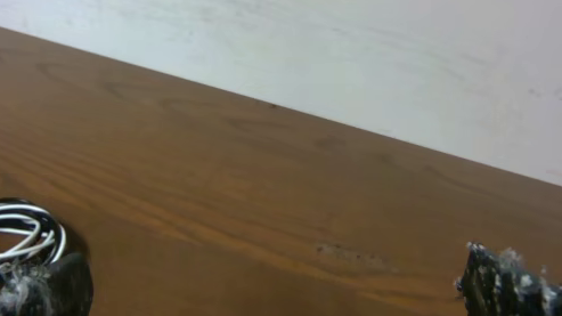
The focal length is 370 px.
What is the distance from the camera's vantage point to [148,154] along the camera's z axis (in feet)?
1.37

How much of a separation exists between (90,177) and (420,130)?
48.0 centimetres

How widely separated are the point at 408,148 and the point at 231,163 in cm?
30.0

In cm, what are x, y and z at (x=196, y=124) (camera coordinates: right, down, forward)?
(-11.6, -4.5, 50.3)

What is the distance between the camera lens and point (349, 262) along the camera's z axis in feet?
1.14

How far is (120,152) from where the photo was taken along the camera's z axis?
16.14 inches

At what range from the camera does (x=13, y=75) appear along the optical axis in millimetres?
499

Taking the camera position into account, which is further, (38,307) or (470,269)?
(470,269)

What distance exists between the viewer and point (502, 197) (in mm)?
526

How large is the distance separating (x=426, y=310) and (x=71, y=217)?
0.32m

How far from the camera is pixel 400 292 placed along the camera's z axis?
33.0 centimetres

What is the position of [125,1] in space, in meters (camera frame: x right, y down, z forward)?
(-0.248, -0.249, 0.580)

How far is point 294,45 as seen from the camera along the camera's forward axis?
56.8 centimetres

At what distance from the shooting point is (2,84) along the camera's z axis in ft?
1.55

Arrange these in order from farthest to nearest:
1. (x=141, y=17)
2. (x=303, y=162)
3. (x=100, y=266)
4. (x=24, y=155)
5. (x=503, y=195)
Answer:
(x=141, y=17), (x=503, y=195), (x=303, y=162), (x=24, y=155), (x=100, y=266)

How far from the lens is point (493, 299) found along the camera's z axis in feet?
0.28

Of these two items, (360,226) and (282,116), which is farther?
(282,116)

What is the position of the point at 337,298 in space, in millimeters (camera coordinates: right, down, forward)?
(47, 117, 309)

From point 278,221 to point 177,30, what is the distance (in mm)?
381

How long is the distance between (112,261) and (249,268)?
0.11m

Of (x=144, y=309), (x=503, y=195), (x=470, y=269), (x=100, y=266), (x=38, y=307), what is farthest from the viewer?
(x=503, y=195)

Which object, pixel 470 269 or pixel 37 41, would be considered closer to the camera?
pixel 470 269

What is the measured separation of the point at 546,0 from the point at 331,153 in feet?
1.13
